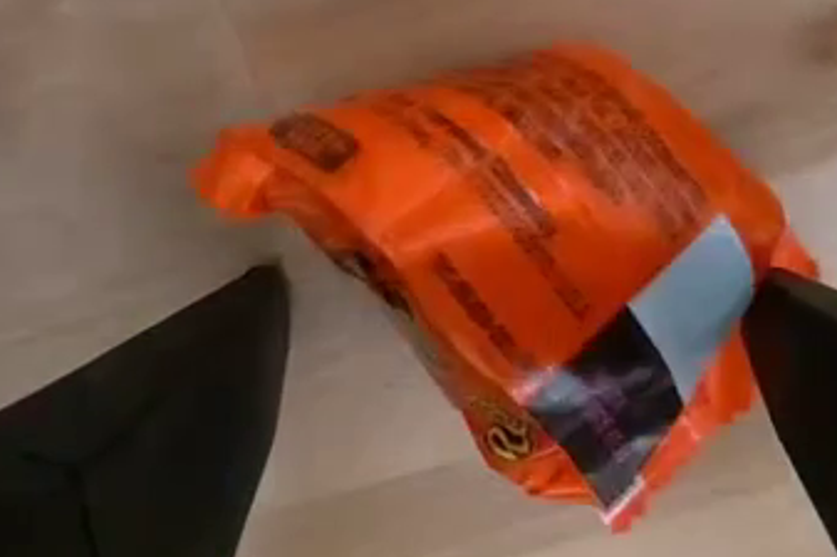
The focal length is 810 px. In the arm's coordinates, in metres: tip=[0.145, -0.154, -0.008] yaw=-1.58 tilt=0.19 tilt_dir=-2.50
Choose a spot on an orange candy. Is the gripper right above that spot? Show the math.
Orange candy: at (506, 271)
Where the gripper would land: (514, 307)
Offset right in the picture ~ -0.006 m
Offset up in the picture ~ 0.021 m
Picture right, in the arm's axes = (cos(yaw), sin(yaw)) = (cos(-1.58), sin(-1.58)) = (-0.009, -1.000)
Picture up, in the arm's axes = (-sin(yaw), cos(yaw)) = (1.000, -0.009)
Move = offset right * picture right + offset up * picture up = -0.006 * (-0.009, -1.000) + 0.021 * (1.000, -0.009) = (0.021, 0.006) m
Goal = tip + move = (0.145, -0.154) + (0.021, 0.006) = (0.166, -0.148) m
Length of the move = sqrt(0.021**2 + 0.006**2) = 0.022 m
Lined up (within 0.02 m)? 0.022 >= 0.02, so no
